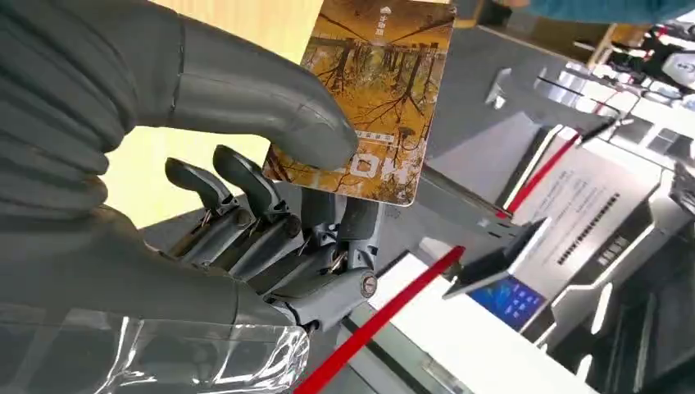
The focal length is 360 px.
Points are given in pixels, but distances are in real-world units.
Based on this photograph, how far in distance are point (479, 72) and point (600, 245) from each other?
4.26 meters

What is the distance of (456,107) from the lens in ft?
9.25

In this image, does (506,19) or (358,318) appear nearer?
(506,19)

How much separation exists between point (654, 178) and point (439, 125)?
4.27 meters

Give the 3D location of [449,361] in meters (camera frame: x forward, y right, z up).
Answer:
(2.904, 0.834, -1.330)

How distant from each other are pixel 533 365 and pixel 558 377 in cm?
22.2

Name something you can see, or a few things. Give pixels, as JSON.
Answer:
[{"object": "card", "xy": [372, 91]}]

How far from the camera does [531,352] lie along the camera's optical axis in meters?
3.15

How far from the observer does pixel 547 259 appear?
5.95m

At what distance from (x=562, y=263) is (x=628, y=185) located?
1545mm

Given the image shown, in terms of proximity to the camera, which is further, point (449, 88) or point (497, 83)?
point (497, 83)

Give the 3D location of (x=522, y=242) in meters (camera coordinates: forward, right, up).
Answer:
(1.270, 0.627, -0.153)

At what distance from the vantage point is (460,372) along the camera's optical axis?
284.4 cm

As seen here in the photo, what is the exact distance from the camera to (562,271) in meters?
5.82

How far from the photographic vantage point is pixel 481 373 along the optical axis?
9.438 ft

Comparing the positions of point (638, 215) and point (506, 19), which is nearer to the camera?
point (506, 19)

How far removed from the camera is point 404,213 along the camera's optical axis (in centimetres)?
153.1

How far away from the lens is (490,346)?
310.2 centimetres
